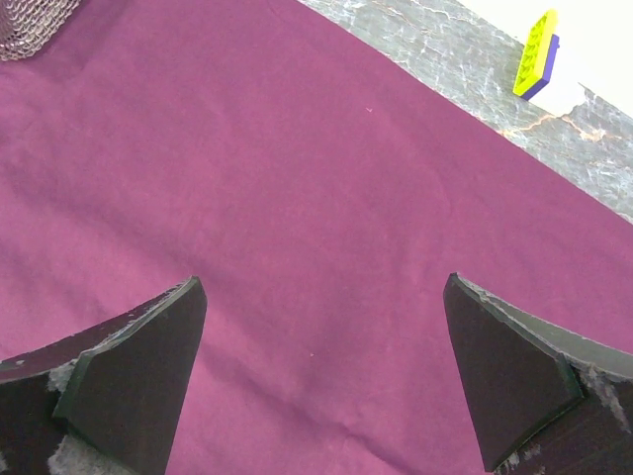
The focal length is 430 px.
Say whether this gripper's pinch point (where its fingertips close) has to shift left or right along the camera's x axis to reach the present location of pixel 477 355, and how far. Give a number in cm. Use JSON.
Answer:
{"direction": "right", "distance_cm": 4.2}

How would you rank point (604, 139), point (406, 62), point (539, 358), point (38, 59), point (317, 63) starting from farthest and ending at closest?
point (604, 139) → point (406, 62) → point (317, 63) → point (38, 59) → point (539, 358)

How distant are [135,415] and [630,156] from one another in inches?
20.61

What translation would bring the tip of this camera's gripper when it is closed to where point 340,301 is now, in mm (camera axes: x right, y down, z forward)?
(16, 31, 175)

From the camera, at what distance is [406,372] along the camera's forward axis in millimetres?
319

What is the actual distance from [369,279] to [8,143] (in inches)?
10.96

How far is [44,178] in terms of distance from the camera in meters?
0.303

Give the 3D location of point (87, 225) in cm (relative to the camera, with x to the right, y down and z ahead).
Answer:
(-15.9, -0.9, 30.1)

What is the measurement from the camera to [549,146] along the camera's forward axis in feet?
1.374

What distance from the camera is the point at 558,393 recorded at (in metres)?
0.076

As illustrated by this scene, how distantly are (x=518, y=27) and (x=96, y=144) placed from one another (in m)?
0.440

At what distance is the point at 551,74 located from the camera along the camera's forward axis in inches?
15.95

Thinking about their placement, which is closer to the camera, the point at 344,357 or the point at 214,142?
the point at 344,357

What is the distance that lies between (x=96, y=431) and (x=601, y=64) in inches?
22.08

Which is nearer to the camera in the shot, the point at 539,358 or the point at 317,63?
the point at 539,358

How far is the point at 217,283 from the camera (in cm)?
30.8

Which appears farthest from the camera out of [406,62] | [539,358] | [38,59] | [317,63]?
[406,62]

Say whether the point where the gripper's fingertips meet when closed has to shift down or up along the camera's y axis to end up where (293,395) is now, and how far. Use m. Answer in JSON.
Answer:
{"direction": "down", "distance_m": 0.092}

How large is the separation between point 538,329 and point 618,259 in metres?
0.382

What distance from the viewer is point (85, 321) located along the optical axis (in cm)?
28.3

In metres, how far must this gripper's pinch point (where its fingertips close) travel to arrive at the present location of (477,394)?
0.059

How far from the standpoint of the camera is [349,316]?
322 mm

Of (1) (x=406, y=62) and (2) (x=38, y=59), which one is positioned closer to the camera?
(2) (x=38, y=59)

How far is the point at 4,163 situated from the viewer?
0.301 metres

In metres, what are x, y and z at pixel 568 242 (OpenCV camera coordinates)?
(0.234, 0.005, 0.388)

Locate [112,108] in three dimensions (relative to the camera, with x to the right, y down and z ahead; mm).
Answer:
(-156, -99, 330)
